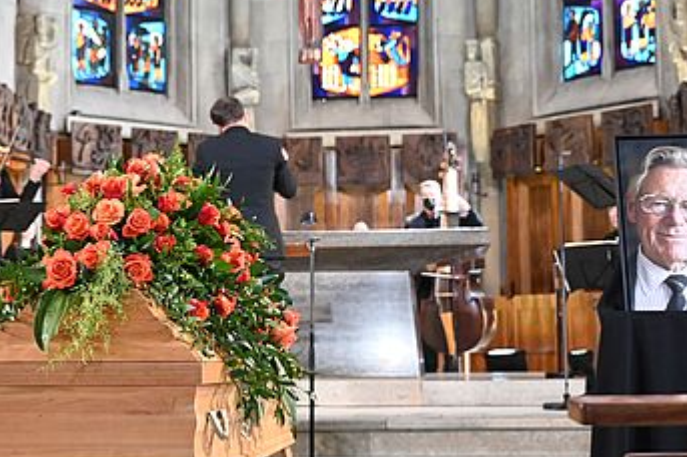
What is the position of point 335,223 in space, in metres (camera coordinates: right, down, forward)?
(-0.10, -0.06, 18.24)

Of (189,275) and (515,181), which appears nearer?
(189,275)

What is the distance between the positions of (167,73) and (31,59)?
2.57 m

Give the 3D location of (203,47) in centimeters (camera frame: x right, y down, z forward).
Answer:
(-175, -227, 1863)

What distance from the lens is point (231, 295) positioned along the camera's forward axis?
4.14 m

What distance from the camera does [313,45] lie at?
13.7 metres

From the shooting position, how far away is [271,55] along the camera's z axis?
1884 cm

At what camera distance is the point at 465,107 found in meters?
18.5

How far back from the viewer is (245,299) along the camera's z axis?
13.9 ft

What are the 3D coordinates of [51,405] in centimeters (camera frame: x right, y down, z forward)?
(-73, 44, 369)

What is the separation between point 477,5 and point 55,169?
574cm

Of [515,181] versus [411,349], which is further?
[515,181]

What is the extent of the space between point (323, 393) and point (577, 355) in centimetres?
319

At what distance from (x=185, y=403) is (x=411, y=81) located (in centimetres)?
1548

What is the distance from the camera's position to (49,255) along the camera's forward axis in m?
3.80

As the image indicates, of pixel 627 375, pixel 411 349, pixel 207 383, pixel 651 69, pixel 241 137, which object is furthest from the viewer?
pixel 651 69

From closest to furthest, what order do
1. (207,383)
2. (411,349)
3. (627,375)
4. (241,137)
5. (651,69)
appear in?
(207,383) < (627,375) < (241,137) < (411,349) < (651,69)

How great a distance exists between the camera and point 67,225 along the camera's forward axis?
3.81 metres

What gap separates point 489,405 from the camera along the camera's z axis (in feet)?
29.4

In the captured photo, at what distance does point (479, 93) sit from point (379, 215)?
1.90m

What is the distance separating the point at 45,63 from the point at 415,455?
33.9 ft

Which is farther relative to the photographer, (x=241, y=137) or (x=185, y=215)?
(x=241, y=137)

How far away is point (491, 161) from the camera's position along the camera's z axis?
1811 cm
